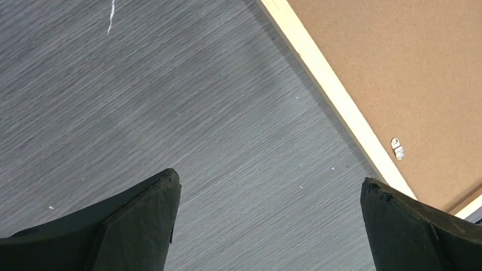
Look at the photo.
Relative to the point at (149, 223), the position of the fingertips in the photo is higher.
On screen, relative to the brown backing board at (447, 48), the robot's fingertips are lower.
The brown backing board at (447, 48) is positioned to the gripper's right.
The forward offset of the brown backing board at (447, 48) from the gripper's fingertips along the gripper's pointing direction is 15.3 centimeters.
